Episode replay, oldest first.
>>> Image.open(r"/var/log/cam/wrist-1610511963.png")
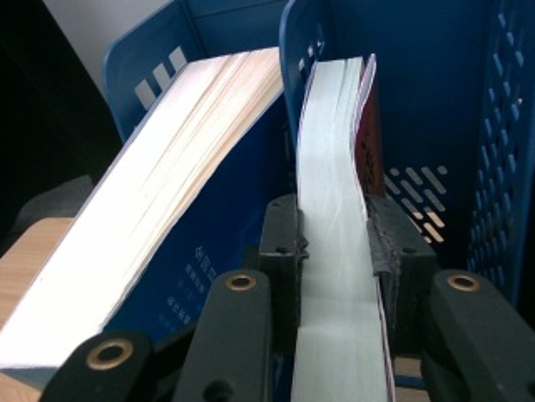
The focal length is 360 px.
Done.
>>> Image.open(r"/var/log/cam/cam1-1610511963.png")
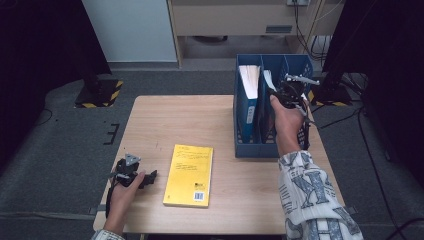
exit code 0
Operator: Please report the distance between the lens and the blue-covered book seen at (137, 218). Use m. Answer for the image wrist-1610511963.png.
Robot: 0.117 m
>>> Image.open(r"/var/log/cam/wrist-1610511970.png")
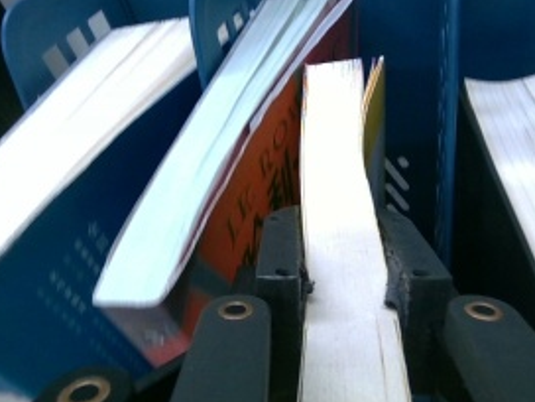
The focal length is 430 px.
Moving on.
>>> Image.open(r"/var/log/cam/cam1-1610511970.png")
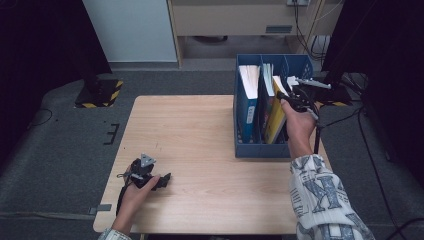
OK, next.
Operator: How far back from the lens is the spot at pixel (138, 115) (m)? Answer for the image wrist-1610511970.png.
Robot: 0.146 m
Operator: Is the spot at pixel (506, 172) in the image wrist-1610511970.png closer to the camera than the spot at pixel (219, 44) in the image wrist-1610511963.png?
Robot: Yes
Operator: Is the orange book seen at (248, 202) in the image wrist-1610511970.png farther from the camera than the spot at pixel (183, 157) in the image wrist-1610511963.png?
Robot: No
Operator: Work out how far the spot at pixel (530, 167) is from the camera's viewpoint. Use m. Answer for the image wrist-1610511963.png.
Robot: 0.115 m
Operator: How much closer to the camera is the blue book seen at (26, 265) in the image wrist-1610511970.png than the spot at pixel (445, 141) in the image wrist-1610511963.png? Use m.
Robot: 0.108 m
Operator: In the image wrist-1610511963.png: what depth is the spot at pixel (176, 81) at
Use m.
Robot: 0.195 m
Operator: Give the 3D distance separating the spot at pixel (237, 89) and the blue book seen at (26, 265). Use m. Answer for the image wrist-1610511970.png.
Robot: 0.079 m
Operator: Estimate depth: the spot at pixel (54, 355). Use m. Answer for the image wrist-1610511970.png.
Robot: 0.124 m
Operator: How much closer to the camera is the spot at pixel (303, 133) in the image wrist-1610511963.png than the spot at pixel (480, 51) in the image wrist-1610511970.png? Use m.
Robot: 0.080 m
